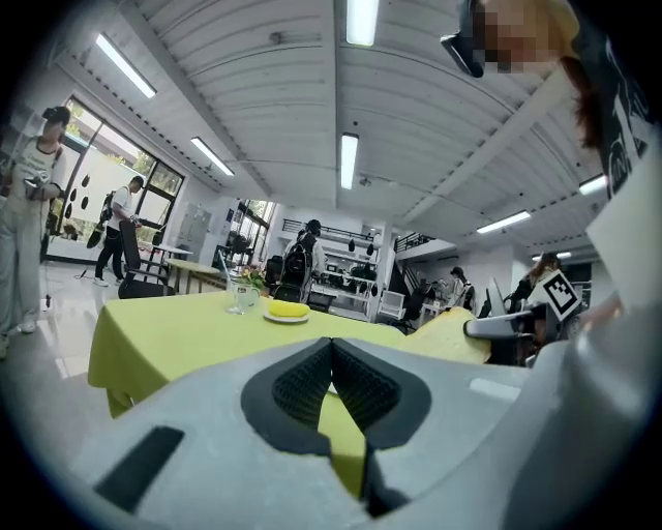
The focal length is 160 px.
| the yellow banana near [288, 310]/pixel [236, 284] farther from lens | the yellow banana near [288, 310] |
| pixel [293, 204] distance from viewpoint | 4.12 m |
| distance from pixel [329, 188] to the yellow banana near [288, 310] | 3.45 m |
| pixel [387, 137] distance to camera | 1.72 m |
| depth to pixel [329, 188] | 3.42 m |
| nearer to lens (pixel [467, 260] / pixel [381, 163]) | pixel [381, 163] |
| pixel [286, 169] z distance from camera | 2.94 m |
